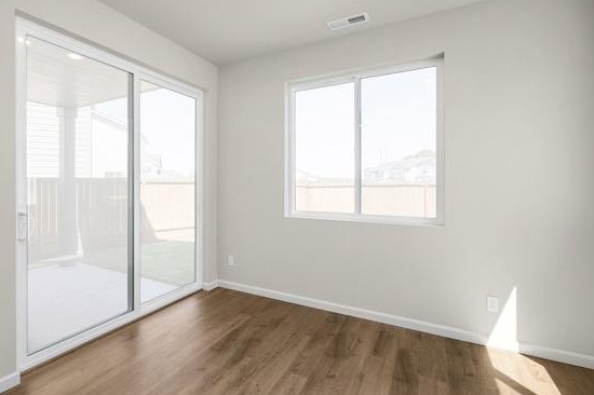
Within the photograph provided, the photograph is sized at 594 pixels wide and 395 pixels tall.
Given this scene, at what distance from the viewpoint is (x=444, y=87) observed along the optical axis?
2.66 meters

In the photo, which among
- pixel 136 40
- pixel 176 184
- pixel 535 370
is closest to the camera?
pixel 535 370

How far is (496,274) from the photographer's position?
8.17 ft

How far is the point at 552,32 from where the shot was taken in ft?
7.48

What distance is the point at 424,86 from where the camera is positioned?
2821 mm

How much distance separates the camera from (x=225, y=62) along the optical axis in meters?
3.56

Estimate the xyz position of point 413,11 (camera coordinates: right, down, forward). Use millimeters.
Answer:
(986, -1598, 2578)

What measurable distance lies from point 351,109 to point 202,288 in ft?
9.02

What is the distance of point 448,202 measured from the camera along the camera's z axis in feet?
8.64

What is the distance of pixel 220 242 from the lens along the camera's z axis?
376 centimetres

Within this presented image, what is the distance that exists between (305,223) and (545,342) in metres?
2.15

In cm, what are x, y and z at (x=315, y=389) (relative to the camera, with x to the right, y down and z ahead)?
(12, 123, 196)

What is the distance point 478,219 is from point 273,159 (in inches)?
81.1

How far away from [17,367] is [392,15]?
3.92 m

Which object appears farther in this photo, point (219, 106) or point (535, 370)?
point (219, 106)

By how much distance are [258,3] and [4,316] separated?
2896 millimetres

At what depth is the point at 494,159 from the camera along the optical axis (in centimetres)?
247

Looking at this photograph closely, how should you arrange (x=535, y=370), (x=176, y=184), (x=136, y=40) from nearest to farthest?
(x=535, y=370)
(x=136, y=40)
(x=176, y=184)

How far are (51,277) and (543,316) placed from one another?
3.74 meters

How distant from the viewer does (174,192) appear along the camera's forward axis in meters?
3.29

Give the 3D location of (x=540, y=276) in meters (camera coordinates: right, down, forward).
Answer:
(1.83, 0.60, 2.37)

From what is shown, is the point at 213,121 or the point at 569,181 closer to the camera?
the point at 569,181

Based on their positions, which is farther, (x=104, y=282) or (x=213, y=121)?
(x=213, y=121)
